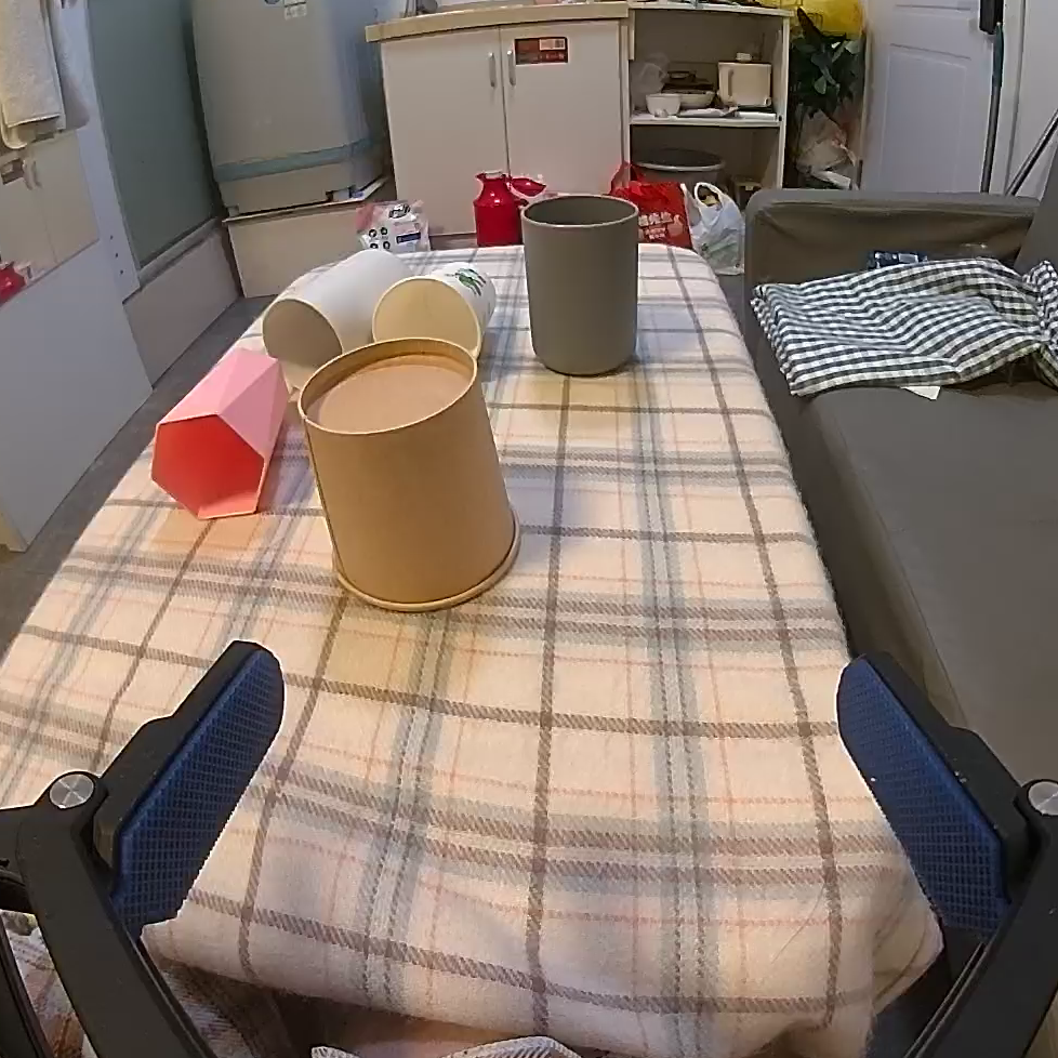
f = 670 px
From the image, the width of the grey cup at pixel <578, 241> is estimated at 67 mm.
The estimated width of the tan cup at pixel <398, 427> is 73 mm.
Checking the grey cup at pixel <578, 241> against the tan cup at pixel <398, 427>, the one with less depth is the tan cup.
